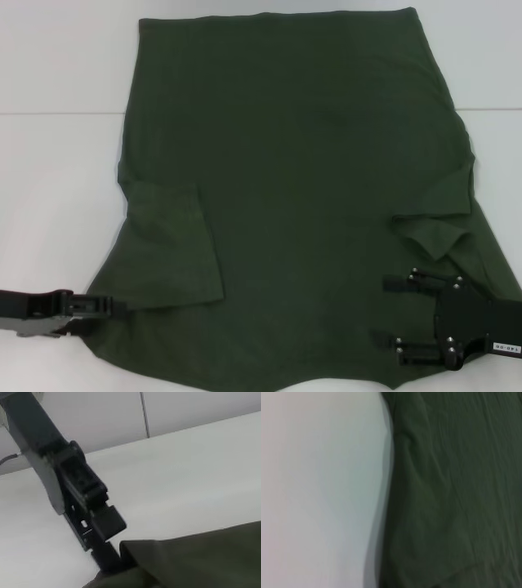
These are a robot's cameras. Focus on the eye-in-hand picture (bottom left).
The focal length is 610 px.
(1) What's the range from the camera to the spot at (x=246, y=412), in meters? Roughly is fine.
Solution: About 0.92 m.
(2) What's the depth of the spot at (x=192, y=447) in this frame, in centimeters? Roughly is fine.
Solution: About 78 cm.
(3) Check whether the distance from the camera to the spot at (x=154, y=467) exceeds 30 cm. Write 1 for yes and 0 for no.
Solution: 1
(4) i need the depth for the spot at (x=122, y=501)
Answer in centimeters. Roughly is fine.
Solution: About 64 cm.
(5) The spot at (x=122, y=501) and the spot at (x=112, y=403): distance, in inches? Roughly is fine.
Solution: About 10 in.
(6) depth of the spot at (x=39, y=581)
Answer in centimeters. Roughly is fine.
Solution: About 51 cm.
